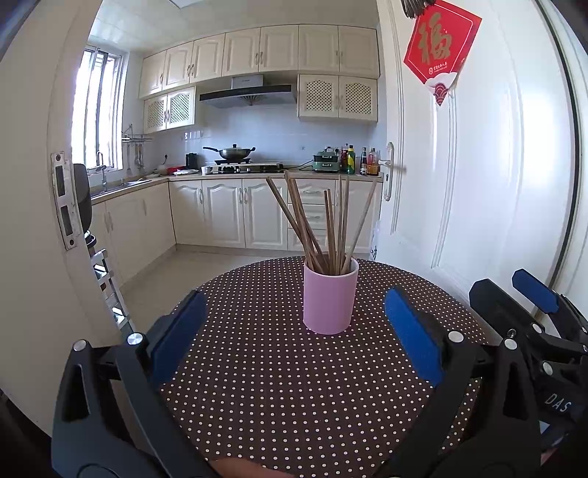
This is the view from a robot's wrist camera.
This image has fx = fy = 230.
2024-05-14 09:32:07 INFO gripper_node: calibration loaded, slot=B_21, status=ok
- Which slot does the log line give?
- The slot is B_21.
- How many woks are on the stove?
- Just one.
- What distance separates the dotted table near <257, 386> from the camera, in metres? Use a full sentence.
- From where the picture was taken, the dotted table near <257, 386> is about 0.229 metres away.
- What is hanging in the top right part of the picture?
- It is a red diamond-shaped decoration with a gold Chinese character on it.
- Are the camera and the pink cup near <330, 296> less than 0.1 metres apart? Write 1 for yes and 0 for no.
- 0
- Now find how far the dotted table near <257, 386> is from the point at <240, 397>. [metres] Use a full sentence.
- The real-world distance between the point at <240, 397> and the dotted table near <257, 386> is approximately 0.027 metres.
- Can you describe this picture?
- A gripper reaches over a dark dotted surface toward a pink container of brown sticks, with a kitchen of cream cabinets behind it.
